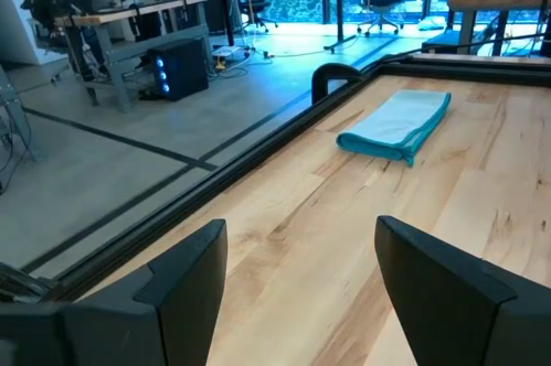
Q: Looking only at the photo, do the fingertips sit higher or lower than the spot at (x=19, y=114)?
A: lower
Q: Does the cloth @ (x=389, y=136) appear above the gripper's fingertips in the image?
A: yes
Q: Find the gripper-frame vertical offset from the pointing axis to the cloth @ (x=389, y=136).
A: down: 61 mm
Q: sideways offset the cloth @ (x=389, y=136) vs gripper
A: right: 150 mm
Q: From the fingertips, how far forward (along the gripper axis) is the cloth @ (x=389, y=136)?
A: ~361 mm
